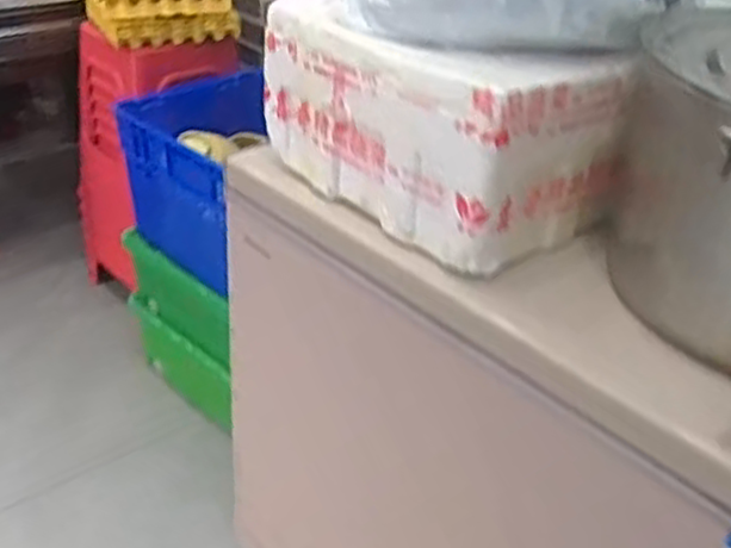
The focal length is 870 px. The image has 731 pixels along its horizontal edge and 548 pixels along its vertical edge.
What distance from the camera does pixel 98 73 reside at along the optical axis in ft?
7.089

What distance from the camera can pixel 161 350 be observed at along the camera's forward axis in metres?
2.066

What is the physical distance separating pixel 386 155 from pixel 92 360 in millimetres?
1336

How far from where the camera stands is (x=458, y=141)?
3.114 ft

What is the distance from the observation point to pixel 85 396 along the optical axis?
206.0 centimetres

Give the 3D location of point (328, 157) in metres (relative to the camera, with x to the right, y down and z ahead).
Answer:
(-0.049, -0.151, 1.140)

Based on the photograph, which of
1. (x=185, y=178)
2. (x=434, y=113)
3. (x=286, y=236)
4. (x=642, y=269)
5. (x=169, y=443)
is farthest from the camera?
(x=169, y=443)

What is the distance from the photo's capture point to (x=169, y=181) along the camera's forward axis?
1794 mm

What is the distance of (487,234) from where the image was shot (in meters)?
0.975

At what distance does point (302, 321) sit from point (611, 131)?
1.656 feet

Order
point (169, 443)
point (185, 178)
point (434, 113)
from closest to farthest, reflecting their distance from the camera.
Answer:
1. point (434, 113)
2. point (185, 178)
3. point (169, 443)

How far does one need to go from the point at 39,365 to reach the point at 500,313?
1481mm

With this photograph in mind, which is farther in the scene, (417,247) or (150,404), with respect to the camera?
(150,404)

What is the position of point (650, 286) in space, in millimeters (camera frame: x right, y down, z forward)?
(342, 15, 1066)

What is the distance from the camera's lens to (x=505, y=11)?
0.985 m

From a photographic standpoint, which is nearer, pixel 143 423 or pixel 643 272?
pixel 643 272

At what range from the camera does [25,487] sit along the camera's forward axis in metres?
1.757

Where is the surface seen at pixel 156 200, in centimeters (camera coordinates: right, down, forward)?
(-45.0, -15.8, 186.8)

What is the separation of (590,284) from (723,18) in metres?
0.338

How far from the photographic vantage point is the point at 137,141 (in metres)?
1.835

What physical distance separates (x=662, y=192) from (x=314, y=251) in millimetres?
465

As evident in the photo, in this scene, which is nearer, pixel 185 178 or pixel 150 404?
pixel 185 178

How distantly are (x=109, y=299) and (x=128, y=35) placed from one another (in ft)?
2.402
